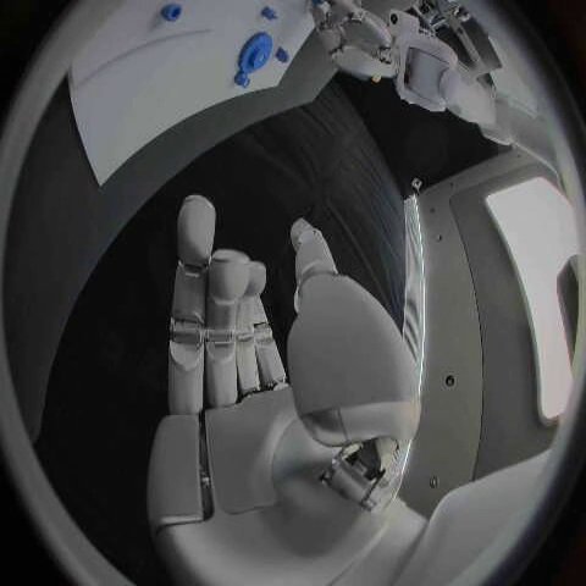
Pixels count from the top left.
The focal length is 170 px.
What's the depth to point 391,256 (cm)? approx. 145.6 centimetres
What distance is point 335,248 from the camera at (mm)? approx. 937 millimetres
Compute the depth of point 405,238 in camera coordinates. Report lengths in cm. approx. 189.0 centimetres
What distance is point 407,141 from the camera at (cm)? approx. 171.5 centimetres
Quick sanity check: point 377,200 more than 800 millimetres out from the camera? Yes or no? yes
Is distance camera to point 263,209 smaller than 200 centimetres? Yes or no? yes
